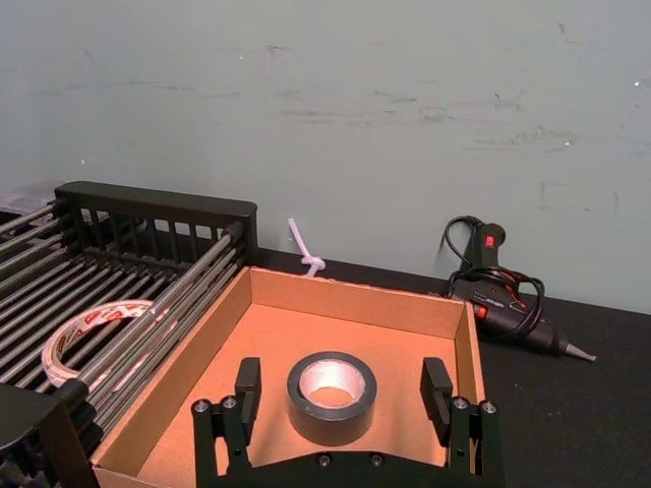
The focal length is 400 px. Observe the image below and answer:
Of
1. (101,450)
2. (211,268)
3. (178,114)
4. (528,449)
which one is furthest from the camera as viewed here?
(178,114)

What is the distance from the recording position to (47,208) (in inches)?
15.20

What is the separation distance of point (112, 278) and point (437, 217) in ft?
1.12

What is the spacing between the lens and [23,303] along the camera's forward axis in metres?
0.36

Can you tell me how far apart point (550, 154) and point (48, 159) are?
608 millimetres

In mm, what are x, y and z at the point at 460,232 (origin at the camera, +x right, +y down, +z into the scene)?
(141, -19, 425)

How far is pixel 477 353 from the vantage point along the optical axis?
0.28 meters

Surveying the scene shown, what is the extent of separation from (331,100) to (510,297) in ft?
0.82

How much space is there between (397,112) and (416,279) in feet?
0.59

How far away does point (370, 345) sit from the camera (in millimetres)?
345

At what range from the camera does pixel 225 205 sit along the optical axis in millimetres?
379

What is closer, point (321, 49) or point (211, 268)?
point (211, 268)

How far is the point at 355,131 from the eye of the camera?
402 millimetres

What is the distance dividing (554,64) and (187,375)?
383 millimetres

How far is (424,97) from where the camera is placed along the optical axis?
0.37 meters

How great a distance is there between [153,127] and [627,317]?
547 millimetres

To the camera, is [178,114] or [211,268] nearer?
[211,268]

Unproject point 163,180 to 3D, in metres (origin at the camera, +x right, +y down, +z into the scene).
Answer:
(-0.204, -0.086, 0.496)

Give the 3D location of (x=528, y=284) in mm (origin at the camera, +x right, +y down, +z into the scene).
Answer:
(211, 36, 419)

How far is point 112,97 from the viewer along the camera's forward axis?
18.27 inches

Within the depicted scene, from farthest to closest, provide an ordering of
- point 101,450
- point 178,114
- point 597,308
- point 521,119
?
point 178,114, point 597,308, point 521,119, point 101,450

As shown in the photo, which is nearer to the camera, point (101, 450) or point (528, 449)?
point (101, 450)

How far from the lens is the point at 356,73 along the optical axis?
1.238 feet
